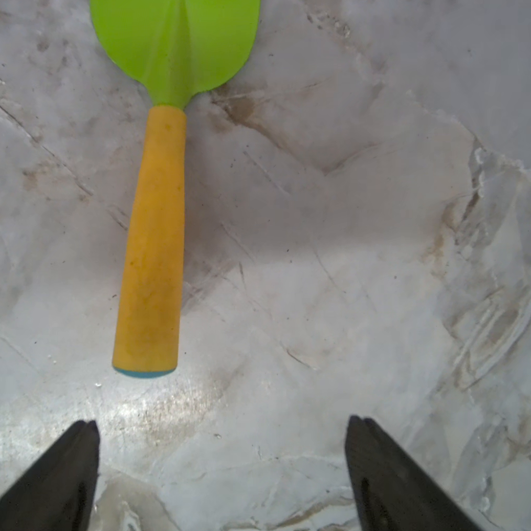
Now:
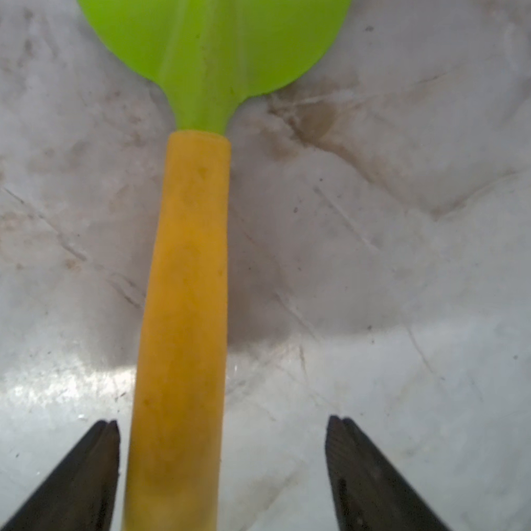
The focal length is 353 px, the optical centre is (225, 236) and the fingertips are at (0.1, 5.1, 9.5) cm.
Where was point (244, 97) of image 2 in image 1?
[195, 91]
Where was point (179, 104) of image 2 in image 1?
[155, 94]
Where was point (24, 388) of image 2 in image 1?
[44, 288]
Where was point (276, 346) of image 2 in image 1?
[223, 262]
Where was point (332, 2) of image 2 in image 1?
[243, 37]
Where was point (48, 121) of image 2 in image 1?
[73, 105]
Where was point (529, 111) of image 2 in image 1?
[378, 106]
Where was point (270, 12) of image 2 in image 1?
[208, 42]
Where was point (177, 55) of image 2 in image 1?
[154, 64]
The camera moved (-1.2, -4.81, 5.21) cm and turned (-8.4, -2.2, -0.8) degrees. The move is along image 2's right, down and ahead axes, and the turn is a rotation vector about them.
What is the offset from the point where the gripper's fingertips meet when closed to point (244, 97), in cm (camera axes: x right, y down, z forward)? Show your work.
Same point in image 1: (195, 91)
Lens distortion: small, but non-square pixels can throw off triangulation
Depth ~ 9.5 cm
Right of the camera ~ 0.5 cm
Down from the camera ~ -3.5 cm
From the fingertips = (right, down, depth) - fingertips = (0.5, -3.5, 9.5) - (0.1, 5.1, 9.5) = (0.4, -8.6, 0.0) cm
Between the fingers? no
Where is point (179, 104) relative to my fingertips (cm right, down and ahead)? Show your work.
Same point in image 1: (155, 94)
Lens distortion: small, but non-square pixels can throw off triangulation
Depth ~ 9.0 cm
Right of the camera ~ -1.2 cm
Down from the camera ~ -3.1 cm
From the fingertips = (right, down, depth) - fingertips = (-1.2, -3.1, 9.0) - (0.1, 5.1, 9.5) = (-1.3, -8.2, -0.5) cm
Between the fingers? no
